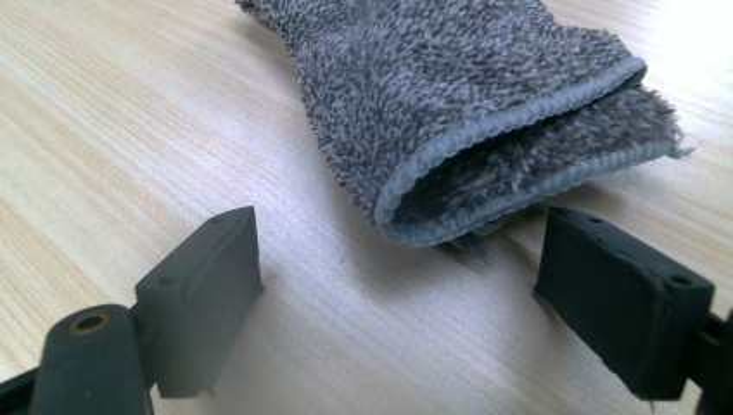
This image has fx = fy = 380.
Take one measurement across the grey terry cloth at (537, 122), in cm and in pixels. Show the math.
Actual span ≈ 8.4 cm
Endpoints: (312, 122), (675, 122)
Span in pixels = 675 - 312 = 363 px
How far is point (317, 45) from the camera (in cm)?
9.8
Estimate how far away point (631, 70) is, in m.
0.084
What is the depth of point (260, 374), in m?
0.094
